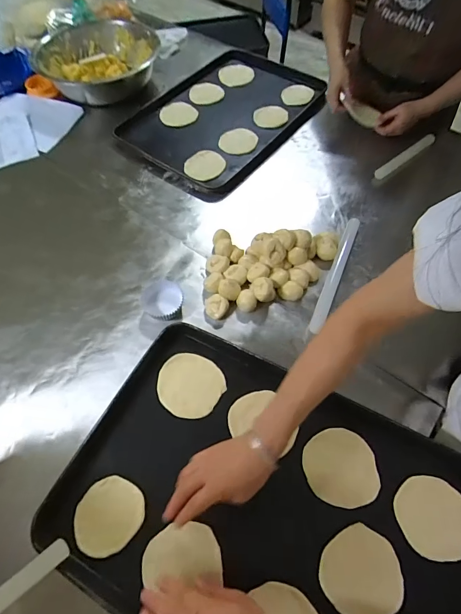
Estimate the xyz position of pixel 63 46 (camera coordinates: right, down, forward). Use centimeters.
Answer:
(-52.2, -81.4, 111.7)

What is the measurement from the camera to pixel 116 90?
1.050m

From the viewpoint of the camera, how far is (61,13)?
119.6 centimetres

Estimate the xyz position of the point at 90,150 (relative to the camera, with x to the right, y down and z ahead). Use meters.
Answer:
(-0.396, -0.442, 1.012)

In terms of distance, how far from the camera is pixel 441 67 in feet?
3.155

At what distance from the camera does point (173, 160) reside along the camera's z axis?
1.064m

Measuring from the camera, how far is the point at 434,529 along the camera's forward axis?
1.666 ft

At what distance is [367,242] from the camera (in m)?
0.845

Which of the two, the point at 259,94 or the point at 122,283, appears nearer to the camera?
the point at 122,283

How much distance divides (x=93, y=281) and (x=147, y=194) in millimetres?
275

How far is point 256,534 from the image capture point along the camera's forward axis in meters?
0.518

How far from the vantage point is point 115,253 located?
824 millimetres

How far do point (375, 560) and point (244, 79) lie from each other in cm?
132.2

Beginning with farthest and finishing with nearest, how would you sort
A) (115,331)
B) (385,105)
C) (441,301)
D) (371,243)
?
(385,105) → (371,243) → (115,331) → (441,301)

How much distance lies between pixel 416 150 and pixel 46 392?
1.077 meters

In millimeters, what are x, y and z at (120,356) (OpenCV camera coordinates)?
(-215, 96, 700)

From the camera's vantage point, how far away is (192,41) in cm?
122.0

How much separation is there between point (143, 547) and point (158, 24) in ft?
5.125

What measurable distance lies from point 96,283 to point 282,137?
662 millimetres

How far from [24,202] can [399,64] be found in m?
1.074

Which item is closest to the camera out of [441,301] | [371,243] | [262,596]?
[441,301]

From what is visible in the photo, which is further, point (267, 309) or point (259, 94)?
point (259, 94)

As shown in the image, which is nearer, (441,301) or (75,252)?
(441,301)
